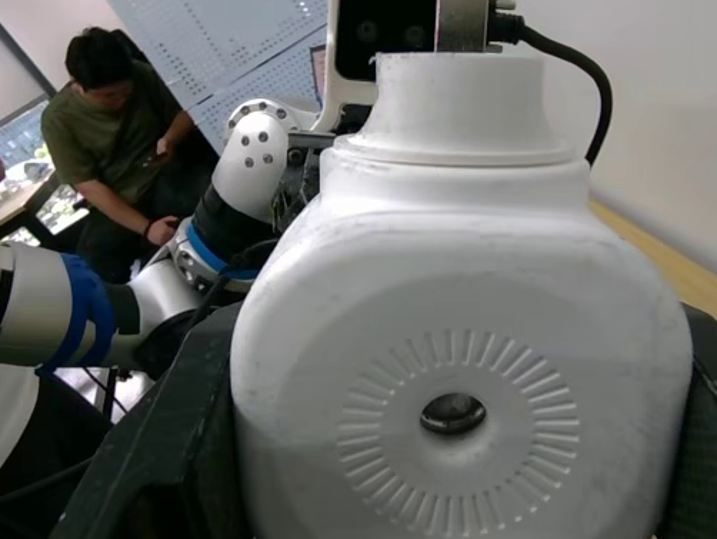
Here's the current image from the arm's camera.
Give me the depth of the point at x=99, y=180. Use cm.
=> 169.4
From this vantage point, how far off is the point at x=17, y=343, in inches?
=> 12.2
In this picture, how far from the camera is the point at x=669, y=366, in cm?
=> 6.6
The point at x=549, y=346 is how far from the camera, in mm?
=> 66
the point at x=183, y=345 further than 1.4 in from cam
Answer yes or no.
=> yes
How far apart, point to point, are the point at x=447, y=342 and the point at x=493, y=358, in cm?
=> 0.6
